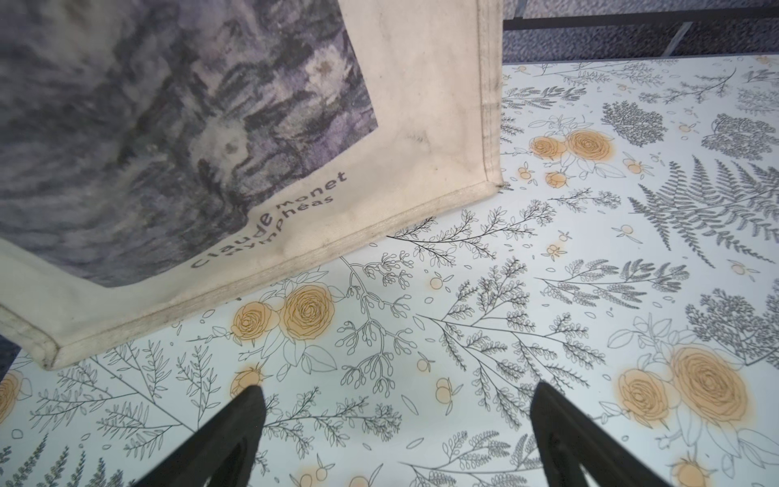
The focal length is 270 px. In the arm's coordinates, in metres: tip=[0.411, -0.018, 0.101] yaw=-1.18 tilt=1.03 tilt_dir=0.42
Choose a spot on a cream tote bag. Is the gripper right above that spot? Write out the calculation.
Cream tote bag: at (211, 148)
Going straight down, the gripper lands at: (400, 409)
Offset right in the picture ≈ -0.076 m
Offset up in the picture ≈ 0.084 m
Picture right, in the arm's axes = (cos(yaw), sin(yaw)) = (cos(-1.18), sin(-1.18)) = (0.381, -0.925)
Picture up, in the arm's axes = (-sin(yaw), cos(yaw)) = (0.925, 0.381)
Move = offset right × picture right + offset up × picture up = -0.076 × (0.381, -0.925) + 0.084 × (0.925, 0.381) = (0.049, 0.102) m
Target = tip + move = (0.411, -0.018) + (0.049, 0.102) = (0.460, 0.084) m
Distance to move = √(0.049² + 0.102²) = 0.113 m
Lined up (within 0.02 m)? 0.113 ≥ 0.02, so no
